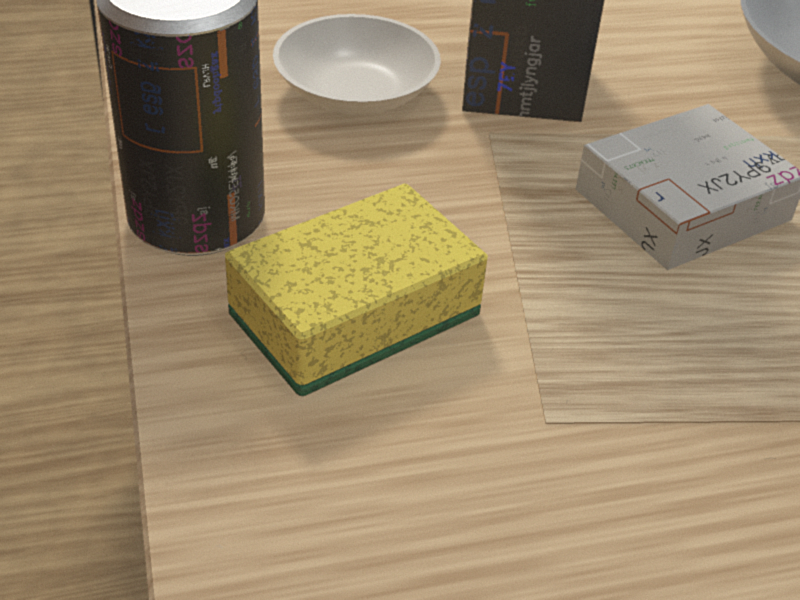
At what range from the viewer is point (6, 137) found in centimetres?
178.2

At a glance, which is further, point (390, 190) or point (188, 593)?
point (390, 190)

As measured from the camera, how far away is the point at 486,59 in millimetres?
612

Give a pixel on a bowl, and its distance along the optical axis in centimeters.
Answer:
[356, 62], 66.0 centimeters

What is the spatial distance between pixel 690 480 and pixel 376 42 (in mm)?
330

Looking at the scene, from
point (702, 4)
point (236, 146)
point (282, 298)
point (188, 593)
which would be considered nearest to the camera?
point (188, 593)

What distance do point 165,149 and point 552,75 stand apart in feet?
0.75

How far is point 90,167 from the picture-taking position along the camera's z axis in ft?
5.70

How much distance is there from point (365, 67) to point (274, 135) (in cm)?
8.1

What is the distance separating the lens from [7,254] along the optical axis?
158.0 centimetres

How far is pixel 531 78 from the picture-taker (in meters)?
0.62

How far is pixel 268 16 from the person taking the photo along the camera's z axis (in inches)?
27.66

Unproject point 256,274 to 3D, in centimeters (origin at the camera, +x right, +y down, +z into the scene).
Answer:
(-5.9, -1.1, 47.3)

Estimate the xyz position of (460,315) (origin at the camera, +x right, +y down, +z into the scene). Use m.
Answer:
(0.027, 0.007, 0.505)

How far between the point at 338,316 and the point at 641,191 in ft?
0.56

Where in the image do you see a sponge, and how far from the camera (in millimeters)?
[354,286], 470 millimeters

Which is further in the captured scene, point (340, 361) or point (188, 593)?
point (340, 361)

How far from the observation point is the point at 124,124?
49.1 cm

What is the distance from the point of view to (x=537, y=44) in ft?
1.98
